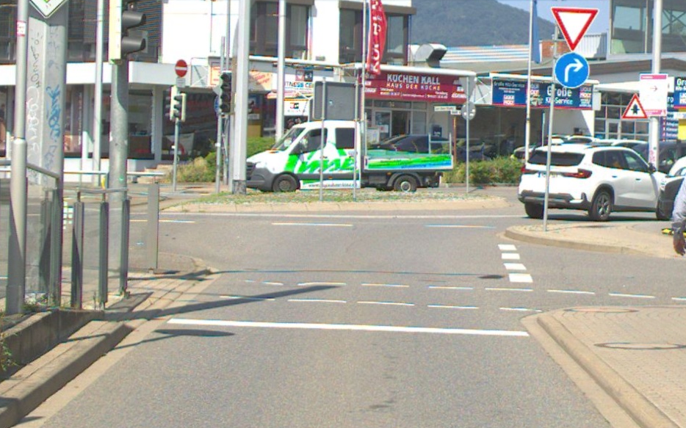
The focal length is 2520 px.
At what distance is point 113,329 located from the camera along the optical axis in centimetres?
1899

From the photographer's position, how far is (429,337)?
68.1 ft

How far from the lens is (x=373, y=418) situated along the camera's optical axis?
567 inches

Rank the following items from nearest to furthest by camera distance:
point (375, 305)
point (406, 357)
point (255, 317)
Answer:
point (406, 357)
point (255, 317)
point (375, 305)

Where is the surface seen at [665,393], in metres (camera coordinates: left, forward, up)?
(-2.01, 15.71, -1.12)

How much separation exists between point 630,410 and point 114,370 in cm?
376

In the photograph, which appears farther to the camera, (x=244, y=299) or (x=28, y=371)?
(x=244, y=299)

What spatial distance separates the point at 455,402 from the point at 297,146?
192 ft

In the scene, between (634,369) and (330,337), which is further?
(330,337)

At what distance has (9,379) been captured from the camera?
14.5 meters

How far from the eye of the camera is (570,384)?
16.9 metres

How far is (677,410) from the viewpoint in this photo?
14.6m

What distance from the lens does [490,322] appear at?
23.0 m

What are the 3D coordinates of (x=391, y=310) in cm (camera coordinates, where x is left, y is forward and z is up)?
(-46, 2411, -92)

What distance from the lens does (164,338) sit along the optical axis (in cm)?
1978

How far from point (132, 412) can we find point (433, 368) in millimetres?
3808

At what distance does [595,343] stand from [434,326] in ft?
8.84

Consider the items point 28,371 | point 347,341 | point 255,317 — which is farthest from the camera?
point 255,317

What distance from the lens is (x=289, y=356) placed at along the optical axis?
61.2 feet

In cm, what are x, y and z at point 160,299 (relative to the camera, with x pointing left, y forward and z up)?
(174, 2399, -81)

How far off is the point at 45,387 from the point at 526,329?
25.9 feet

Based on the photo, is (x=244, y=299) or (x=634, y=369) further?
(x=244, y=299)

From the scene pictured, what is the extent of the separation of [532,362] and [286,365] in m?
1.95
